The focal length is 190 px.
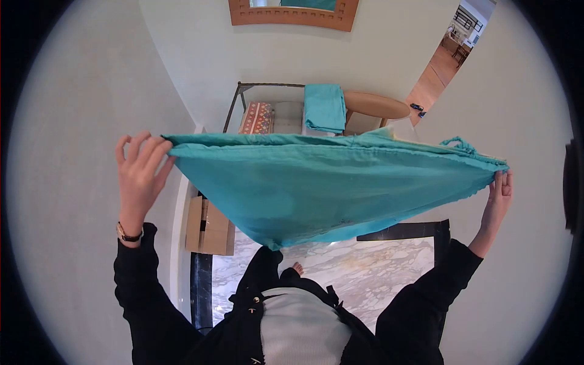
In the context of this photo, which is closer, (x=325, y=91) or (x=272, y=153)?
(x=272, y=153)

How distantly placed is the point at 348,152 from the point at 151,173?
24.8 cm

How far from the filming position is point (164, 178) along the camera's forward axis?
0.232m

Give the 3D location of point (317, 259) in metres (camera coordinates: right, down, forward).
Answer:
(0.196, 0.573, 1.377)

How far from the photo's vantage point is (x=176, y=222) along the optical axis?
1.133 meters

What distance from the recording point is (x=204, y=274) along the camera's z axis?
4.294 ft

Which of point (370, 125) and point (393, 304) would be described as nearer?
point (393, 304)

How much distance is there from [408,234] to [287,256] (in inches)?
45.23

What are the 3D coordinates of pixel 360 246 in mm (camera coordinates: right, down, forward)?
(569, 506, 1434)

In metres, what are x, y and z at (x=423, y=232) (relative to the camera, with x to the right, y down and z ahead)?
(1.335, 0.477, 1.521)

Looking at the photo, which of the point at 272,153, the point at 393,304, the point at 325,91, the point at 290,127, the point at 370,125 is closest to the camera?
the point at 272,153

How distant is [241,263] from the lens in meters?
1.359

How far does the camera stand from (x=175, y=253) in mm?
1059

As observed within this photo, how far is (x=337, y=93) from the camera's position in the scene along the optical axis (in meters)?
0.864

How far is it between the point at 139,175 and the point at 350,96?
1.040 metres

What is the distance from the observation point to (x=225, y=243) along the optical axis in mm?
1209

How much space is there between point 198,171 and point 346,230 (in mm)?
918

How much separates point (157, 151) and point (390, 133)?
29.4cm

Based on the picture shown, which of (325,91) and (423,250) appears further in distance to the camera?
(423,250)

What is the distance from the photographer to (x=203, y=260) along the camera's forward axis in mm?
1362

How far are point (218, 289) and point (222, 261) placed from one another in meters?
0.249

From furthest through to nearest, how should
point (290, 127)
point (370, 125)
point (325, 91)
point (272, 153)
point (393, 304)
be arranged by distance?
point (290, 127)
point (370, 125)
point (325, 91)
point (393, 304)
point (272, 153)

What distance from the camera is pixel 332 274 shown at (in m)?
1.357
